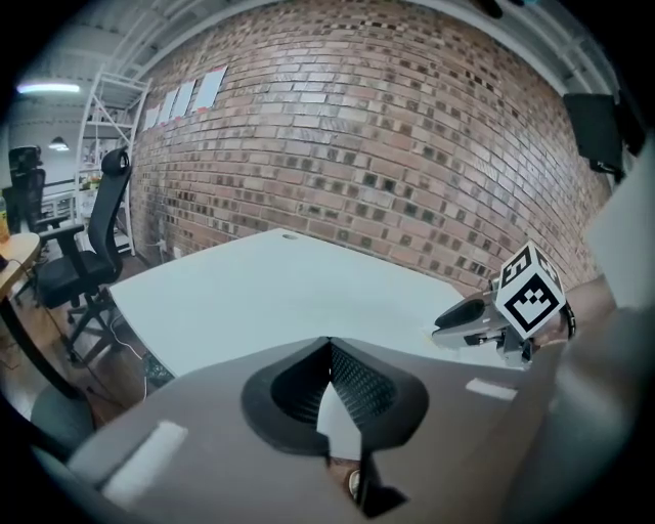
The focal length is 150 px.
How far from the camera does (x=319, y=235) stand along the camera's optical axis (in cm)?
64.7

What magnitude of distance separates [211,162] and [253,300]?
876mm

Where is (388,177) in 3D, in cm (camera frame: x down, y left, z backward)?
(-31.9, -23.8, -52.2)

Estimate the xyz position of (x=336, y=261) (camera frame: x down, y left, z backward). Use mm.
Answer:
(2, -30, -457)

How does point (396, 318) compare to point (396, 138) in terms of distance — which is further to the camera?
point (396, 138)

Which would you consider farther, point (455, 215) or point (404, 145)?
point (455, 215)

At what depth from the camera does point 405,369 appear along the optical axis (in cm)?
6.0

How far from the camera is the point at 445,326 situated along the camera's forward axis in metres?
0.201

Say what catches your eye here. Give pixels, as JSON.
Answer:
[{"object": "black office chair", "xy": [103, 226]}]

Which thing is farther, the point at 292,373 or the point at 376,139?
the point at 376,139

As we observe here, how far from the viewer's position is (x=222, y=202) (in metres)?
0.683

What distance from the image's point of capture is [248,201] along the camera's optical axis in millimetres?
657

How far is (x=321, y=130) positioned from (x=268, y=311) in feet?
2.200

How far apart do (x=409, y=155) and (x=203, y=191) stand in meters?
1.033

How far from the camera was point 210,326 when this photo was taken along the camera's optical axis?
147mm

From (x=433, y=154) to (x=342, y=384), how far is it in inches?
29.12

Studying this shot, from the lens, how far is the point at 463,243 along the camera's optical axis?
53.1 cm

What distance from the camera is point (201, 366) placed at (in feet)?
0.338
